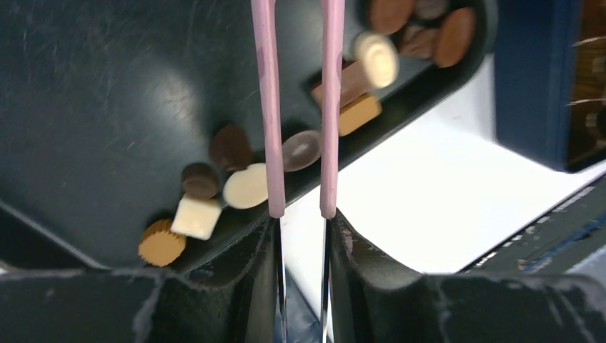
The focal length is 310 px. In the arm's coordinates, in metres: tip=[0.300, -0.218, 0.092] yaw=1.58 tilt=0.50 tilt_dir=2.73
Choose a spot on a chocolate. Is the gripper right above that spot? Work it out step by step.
Chocolate: at (230, 150)
Spot straight below the gripper: (282, 160)
Offset right in the image ≈ -0.033 m
Offset up in the image ≈ 0.012 m
Image right, in the arm's axes = (cos(yaw), sin(yaw)) = (cos(1.58), sin(1.58)) = (-0.009, 1.000)
Image up, in the arm's axes = (-sin(yaw), cos(yaw)) = (-1.000, -0.009)
Move = offset right × image right + offset up × image up = -0.033 × (-0.009, 1.000) + 0.012 × (-1.000, -0.009) = (-0.012, -0.033) m
Target = tip + move = (0.300, -0.218) + (-0.012, -0.033) = (0.288, -0.251) m
Length of the move = √((-0.012)² + (-0.033)²) = 0.035 m
Lined up (within 0.02 m)? 0.035 ≥ 0.02, so no
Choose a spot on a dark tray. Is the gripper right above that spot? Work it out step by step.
Dark tray: at (129, 73)
Spot straight below the gripper: (282, 160)
Offset right in the image ≈ -0.085 m
Offset up in the image ≈ 0.058 m
Image right, in the arm's axes = (cos(yaw), sin(yaw)) = (cos(1.58), sin(1.58)) = (-0.009, 1.000)
Image up, in the arm's axes = (-sin(yaw), cos(yaw)) = (-1.000, -0.009)
Move = offset right × image right + offset up × image up = -0.085 × (-0.009, 1.000) + 0.058 × (-1.000, -0.009) = (-0.057, -0.086) m
Target = tip + move = (0.300, -0.218) + (-0.057, -0.086) = (0.243, -0.304) m
Length of the move = √((-0.057)² + (-0.086)²) = 0.103 m
Lined up (within 0.02 m)? 0.103 ≥ 0.02, so no
